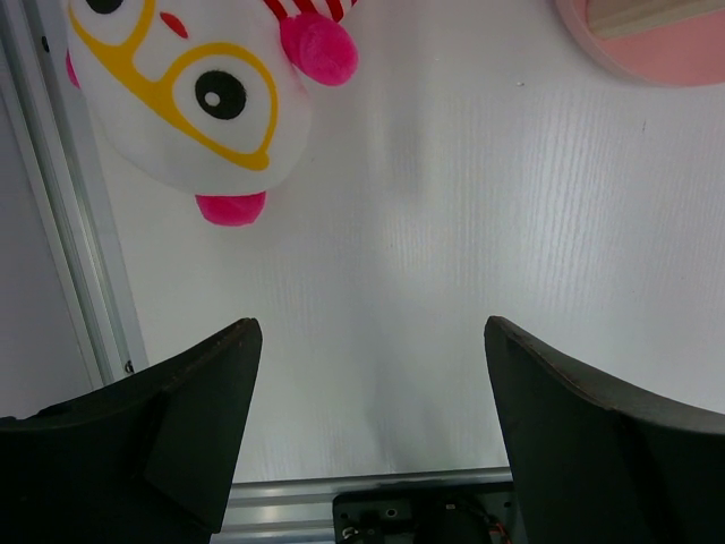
(1) In the approach direction, what's the distance between the fingertips and the wooden post?
Solution: 16 cm
(2) how far forward along the gripper's axis is the pink stuffed toy relative to the finger tips
Solution: 10 cm
(3) Is the gripper currently to the right of the wooden post, so that it must move left?
Solution: No
(4) how far left-right is the pink stuffed toy relative to the hand
Solution: 8 cm left
